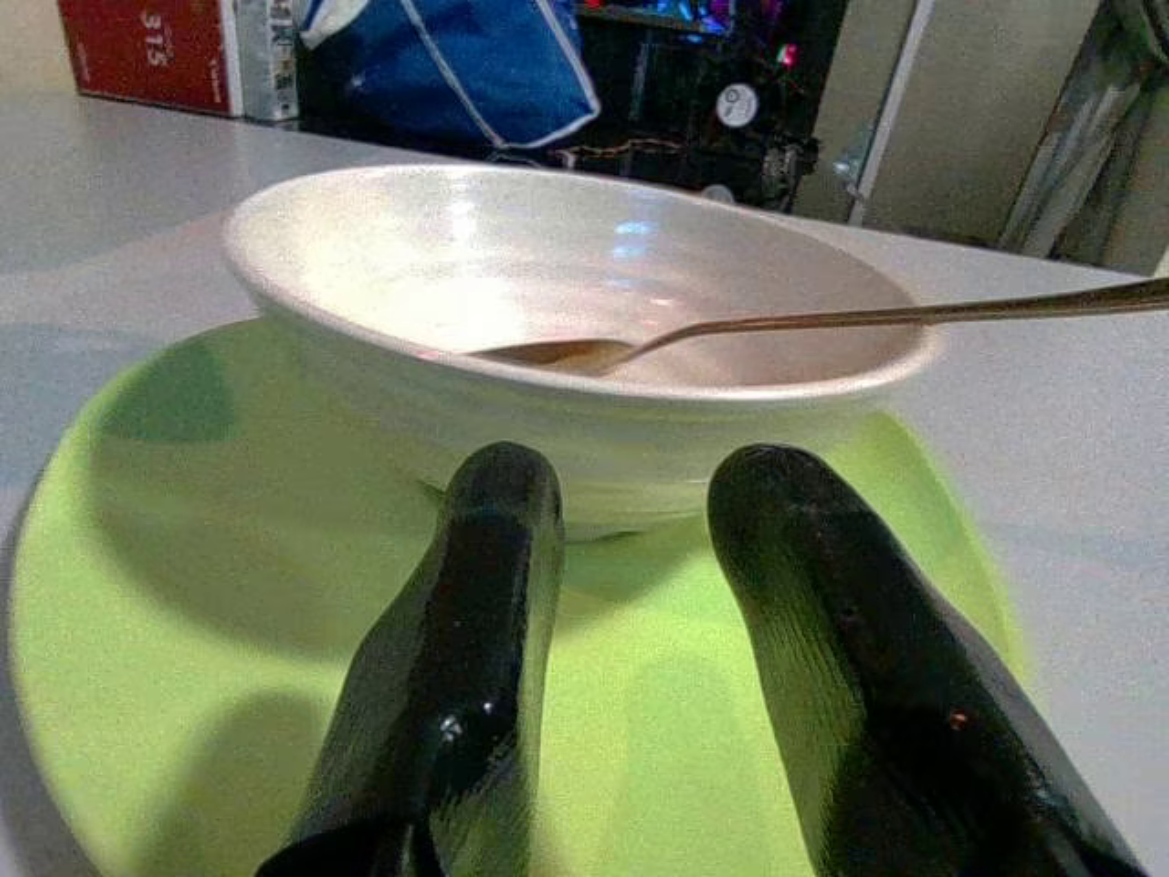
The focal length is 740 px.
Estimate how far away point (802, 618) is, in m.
0.072
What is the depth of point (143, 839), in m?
0.097
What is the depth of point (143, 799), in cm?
10.2
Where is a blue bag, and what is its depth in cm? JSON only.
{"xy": [472, 72], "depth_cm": 69.4}
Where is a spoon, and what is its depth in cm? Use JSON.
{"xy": [594, 357], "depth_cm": 21.5}
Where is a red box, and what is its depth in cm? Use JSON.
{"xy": [168, 53], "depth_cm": 66.0}
